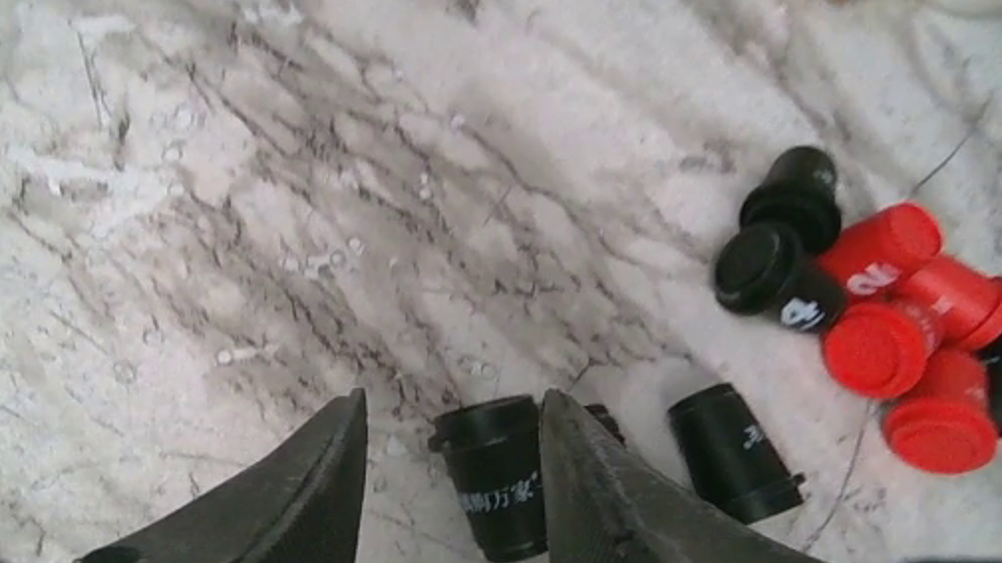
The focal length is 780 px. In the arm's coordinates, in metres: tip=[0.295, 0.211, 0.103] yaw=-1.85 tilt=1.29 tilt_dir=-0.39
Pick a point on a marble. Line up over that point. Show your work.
Marble: pixel (219, 134)
Where the gripper would land: (340, 496)
Error right in the picture ≈ -0.047 m
Error up in the picture ≈ 0.109 m
Picture right, in the arm's axes = (cos(yaw), sin(yaw)) = (cos(-1.85), sin(-1.85)) = (-0.276, -0.961)
Picture up, in the arm's axes = (-sin(yaw), cos(yaw)) = (0.961, -0.276)
Move = error right × picture right + error up × picture up = -0.047 × (-0.276, -0.961) + 0.109 × (0.961, -0.276) = (0.118, 0.015) m
Goal = tip + move = (0.295, 0.211) + (0.118, 0.015) = (0.413, 0.226) m
Length of the move = √(0.118² + 0.015²) = 0.119 m
Lined up before moving (within 0.02 m)? 0.119 ≥ 0.02, so no
